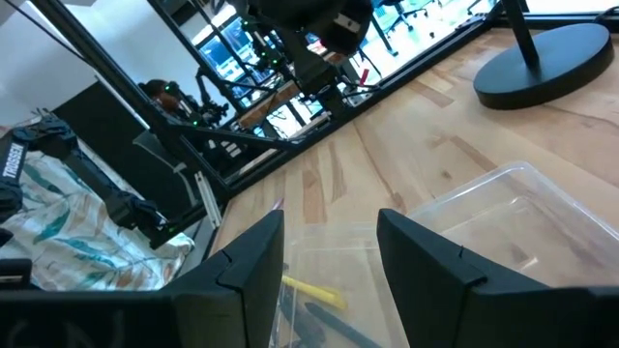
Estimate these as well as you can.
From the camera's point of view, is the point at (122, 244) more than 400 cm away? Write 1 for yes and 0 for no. 0
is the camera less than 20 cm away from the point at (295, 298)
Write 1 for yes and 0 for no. 0
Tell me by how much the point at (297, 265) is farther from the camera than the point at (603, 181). Roughly 16.6 cm
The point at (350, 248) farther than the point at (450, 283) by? Roughly 32.4 cm
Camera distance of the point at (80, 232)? Roughly 264.7 cm
